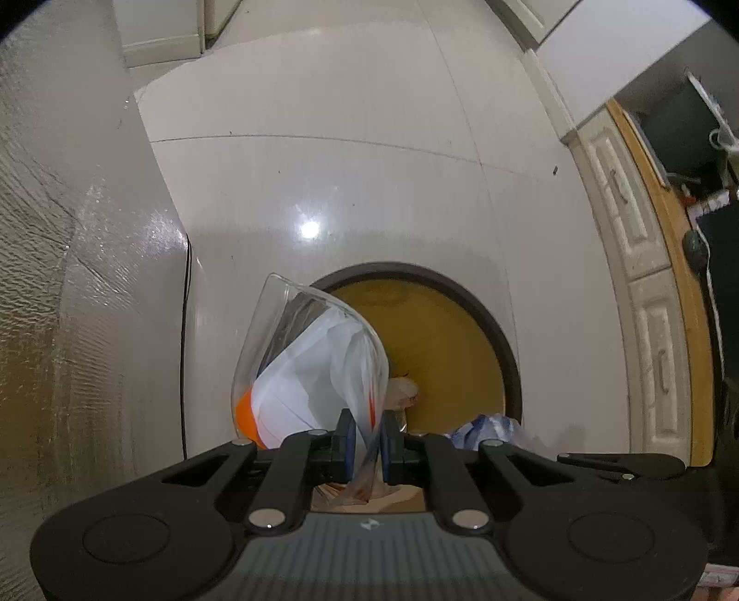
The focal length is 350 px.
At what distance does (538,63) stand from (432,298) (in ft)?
4.04

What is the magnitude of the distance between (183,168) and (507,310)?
2.255ft

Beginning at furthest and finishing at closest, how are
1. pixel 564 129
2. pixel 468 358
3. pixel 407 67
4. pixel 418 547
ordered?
pixel 564 129 > pixel 407 67 > pixel 468 358 > pixel 418 547

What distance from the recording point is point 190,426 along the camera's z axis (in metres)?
0.46

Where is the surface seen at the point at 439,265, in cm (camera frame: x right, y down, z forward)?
(13.2, -13.3, 62.5)

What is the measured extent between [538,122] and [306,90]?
0.72 m

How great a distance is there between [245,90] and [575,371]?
97.3 cm

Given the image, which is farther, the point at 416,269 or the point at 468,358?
the point at 468,358

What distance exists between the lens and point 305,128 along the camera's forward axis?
1.975 ft

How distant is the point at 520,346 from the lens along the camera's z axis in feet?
2.12

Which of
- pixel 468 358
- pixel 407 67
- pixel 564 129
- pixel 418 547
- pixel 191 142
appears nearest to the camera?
pixel 418 547

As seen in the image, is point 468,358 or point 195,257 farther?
point 195,257

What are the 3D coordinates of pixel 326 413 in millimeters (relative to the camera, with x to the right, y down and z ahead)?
(-17, 31, 139)

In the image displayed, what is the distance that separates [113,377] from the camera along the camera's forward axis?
210 millimetres

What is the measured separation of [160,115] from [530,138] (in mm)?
961

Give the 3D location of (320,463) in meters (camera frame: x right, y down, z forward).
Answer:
(-0.014, 0.037, 0.096)

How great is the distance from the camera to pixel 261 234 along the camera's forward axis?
0.54m

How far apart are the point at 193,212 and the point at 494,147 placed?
71.8cm

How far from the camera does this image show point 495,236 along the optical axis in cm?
67.9

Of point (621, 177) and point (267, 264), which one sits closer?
point (267, 264)

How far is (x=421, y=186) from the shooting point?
0.65m

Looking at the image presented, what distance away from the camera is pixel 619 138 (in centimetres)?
64.2

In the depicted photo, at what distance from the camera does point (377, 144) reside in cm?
64.1
